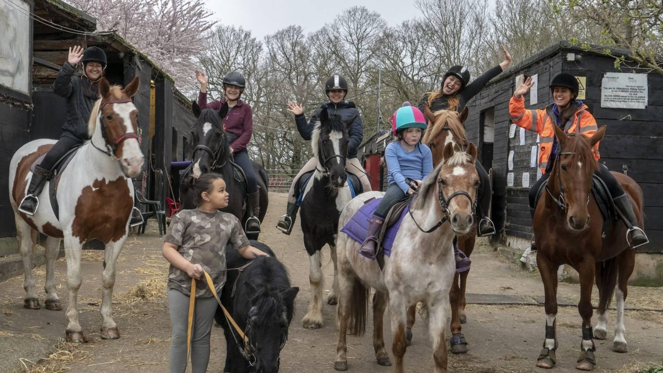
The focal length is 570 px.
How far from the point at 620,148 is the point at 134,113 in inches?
329

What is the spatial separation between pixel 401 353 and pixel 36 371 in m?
2.82

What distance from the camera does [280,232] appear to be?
15695mm

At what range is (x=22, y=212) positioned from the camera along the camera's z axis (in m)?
6.16

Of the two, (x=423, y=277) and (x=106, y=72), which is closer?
(x=423, y=277)

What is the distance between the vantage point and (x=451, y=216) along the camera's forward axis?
3592 mm

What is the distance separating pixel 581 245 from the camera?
5.30 meters

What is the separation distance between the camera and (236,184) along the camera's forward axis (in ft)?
22.1

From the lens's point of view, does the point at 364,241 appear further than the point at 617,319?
No

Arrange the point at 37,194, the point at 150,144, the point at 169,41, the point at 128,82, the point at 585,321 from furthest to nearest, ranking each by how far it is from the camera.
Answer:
1. the point at 169,41
2. the point at 150,144
3. the point at 128,82
4. the point at 37,194
5. the point at 585,321

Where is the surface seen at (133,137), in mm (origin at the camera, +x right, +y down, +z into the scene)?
(-1813, -444, 5184)

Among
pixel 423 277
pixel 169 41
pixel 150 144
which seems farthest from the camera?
pixel 169 41

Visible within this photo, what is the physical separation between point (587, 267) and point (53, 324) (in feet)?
17.6

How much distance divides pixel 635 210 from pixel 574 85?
1687 mm

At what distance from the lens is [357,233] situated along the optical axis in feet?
16.1

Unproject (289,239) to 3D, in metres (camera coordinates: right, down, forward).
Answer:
(-1.10, 1.38, 14.77)

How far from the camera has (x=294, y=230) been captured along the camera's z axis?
57.6ft

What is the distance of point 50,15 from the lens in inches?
404

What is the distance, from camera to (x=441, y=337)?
3939 mm

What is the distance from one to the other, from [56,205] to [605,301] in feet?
19.5

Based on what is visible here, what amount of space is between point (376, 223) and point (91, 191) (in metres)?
2.96

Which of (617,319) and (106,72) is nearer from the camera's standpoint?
(617,319)

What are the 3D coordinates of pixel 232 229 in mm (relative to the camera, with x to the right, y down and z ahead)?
(-697, 306, 4004)
